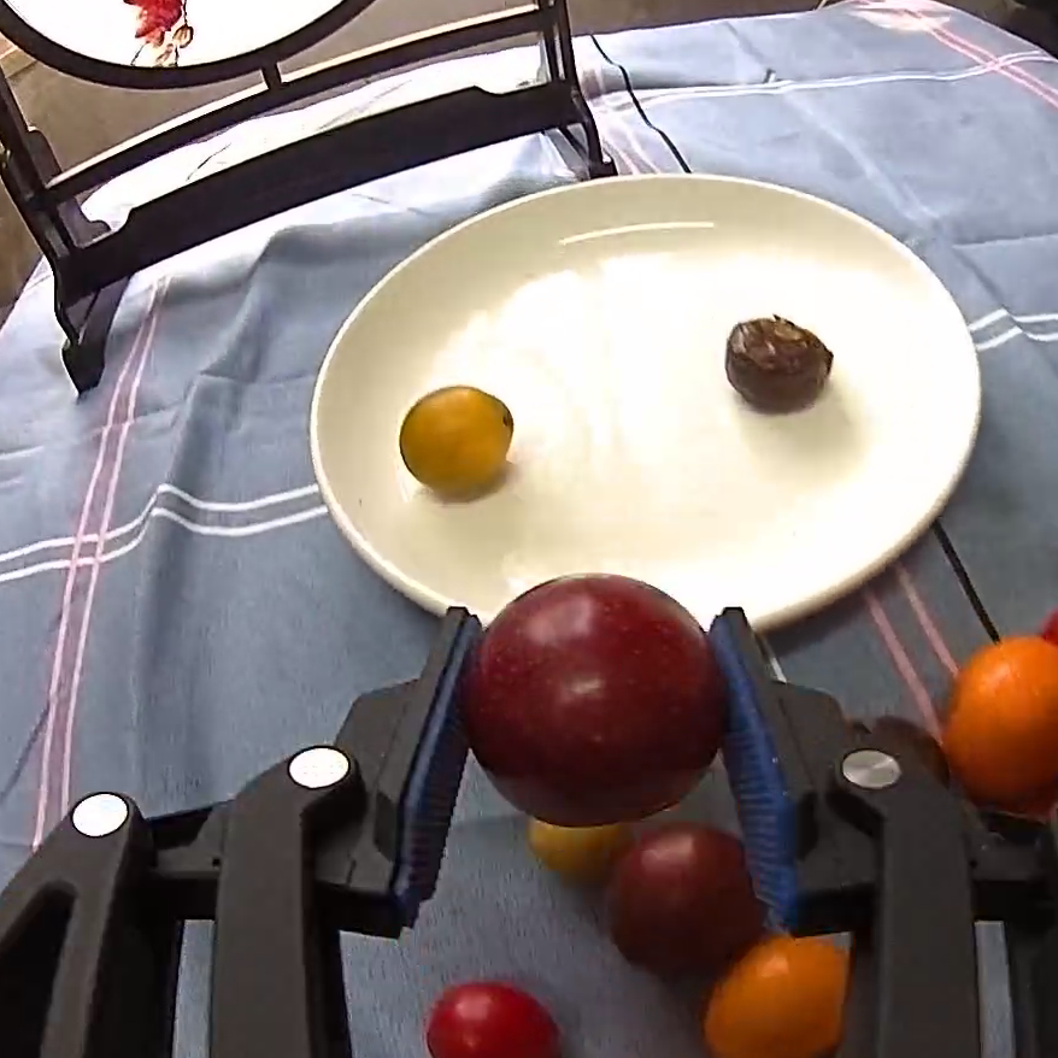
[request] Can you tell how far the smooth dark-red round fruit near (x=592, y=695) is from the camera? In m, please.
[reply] 0.090 m.
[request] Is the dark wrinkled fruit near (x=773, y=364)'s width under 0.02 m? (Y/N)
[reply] N.
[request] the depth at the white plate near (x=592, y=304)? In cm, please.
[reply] 33.7 cm.
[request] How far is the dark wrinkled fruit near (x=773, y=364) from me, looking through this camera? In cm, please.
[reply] 26.4 cm.
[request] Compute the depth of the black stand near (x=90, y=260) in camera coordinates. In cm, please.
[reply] 39.5 cm.
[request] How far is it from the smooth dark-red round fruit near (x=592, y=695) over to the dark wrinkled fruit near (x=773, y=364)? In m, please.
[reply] 0.196 m.
